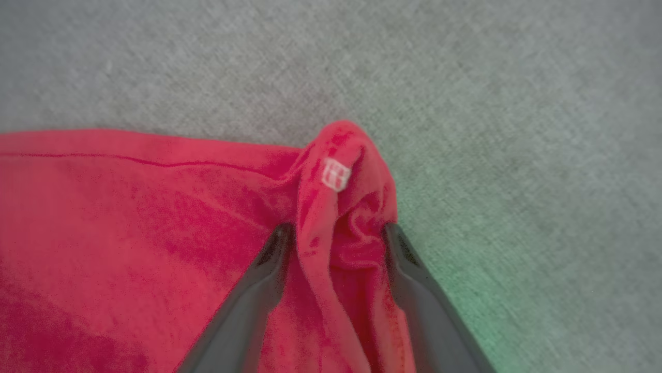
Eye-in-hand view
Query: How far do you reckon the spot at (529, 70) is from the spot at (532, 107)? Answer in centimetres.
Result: 1.2 centimetres
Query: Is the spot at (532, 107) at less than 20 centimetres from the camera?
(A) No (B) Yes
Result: B
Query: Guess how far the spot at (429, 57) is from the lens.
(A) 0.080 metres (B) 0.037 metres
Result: A
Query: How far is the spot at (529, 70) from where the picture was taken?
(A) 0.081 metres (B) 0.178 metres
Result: A
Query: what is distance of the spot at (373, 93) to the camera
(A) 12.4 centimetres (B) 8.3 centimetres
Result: B
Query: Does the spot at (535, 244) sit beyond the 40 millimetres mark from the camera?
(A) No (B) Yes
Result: B
